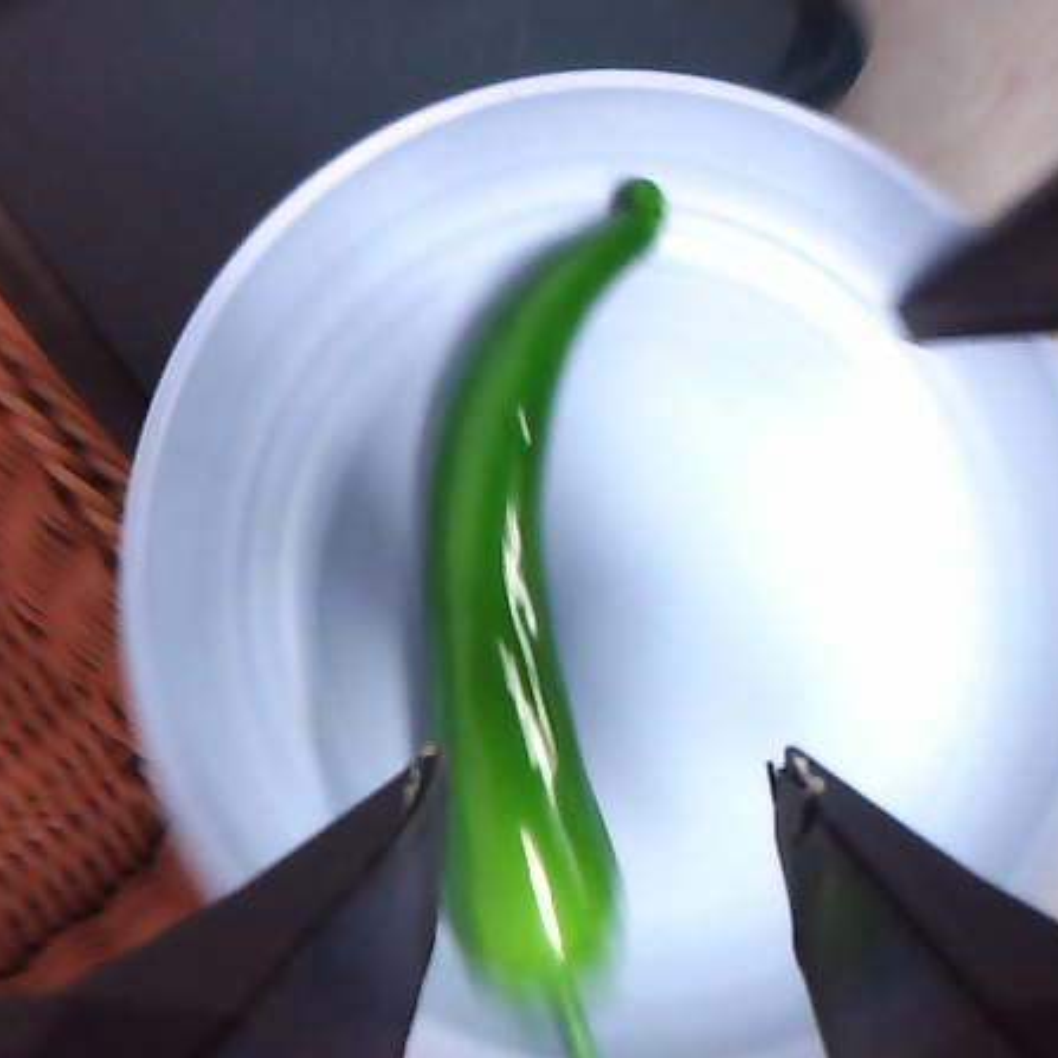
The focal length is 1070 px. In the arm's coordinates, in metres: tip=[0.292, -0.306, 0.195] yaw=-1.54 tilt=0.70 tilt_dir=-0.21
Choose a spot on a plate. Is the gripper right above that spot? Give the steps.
Plate: at (905, 595)
Going straight down, the gripper lands at: (522, 870)
Gap right in the picture ≈ 0.107 m
Gap up in the picture ≈ 0.075 m
Picture right, in the arm's axes = (cos(yaw), sin(yaw)) = (cos(-1.54), sin(-1.54)) = (0.031, -1.000)
Picture up, in the arm's axes = (-sin(yaw), cos(yaw)) = (1.000, 0.031)
Move = gap right · picture right + gap up · picture up = 0.107 · (0.031, -1.000) + 0.075 · (1.000, 0.031) = (0.078, -0.105) m
Goal = tip + move = (0.292, -0.306) + (0.078, -0.105) = (0.370, -0.411) m
Distance to move = √(0.078² + (-0.105)²) = 0.131 m
Lined up (within 0.02 m)? 0.131 ≥ 0.02, so no
